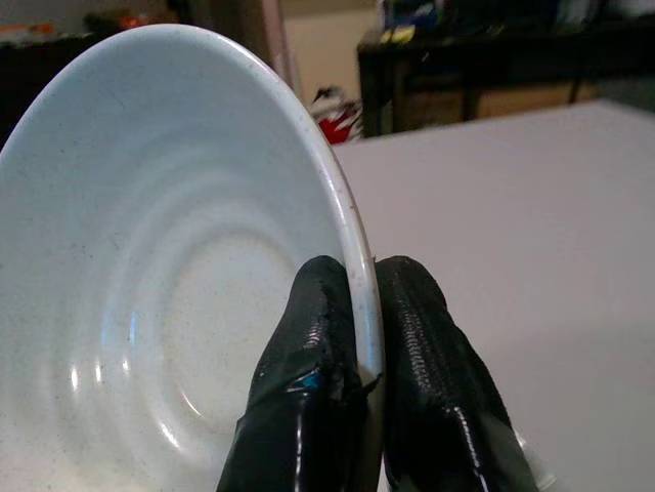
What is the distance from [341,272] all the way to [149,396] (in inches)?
3.94

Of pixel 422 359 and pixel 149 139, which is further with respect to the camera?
pixel 149 139

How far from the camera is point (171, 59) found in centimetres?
10.7

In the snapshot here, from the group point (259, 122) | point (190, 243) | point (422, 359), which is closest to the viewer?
point (422, 359)

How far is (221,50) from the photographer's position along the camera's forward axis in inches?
3.55

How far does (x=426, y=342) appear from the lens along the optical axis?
6.3 centimetres

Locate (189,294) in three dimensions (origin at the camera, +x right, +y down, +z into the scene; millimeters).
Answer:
(-46, 18, 139)

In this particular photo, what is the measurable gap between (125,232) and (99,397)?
0.191ft

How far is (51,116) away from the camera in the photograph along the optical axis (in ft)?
0.430

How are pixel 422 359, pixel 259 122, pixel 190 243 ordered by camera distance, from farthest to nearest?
1. pixel 190 243
2. pixel 259 122
3. pixel 422 359

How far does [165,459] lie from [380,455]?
0.319 ft

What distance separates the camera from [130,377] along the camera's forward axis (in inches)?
5.69

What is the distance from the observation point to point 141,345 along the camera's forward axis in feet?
0.477

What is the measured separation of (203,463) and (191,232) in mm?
73

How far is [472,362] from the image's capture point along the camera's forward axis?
6.3cm

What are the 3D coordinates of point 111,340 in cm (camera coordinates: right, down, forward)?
(-7.7, 3.6, 14.9)

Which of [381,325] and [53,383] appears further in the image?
[53,383]

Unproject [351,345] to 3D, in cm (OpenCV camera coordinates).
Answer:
(0.4, 1.7, 6.6)

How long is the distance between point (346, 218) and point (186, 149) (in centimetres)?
7.8

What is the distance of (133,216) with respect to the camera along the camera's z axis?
0.148 meters

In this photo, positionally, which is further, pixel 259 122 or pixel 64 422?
pixel 64 422

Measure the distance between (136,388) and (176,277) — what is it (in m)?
0.041

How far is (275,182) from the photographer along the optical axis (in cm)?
11.0
